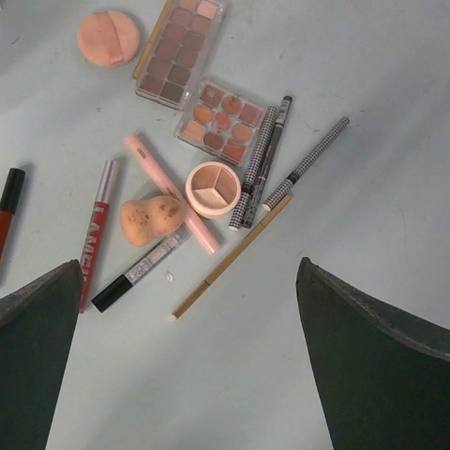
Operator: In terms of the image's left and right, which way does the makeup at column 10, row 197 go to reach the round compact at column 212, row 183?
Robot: right
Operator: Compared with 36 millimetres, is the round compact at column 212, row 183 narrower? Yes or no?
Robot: No.
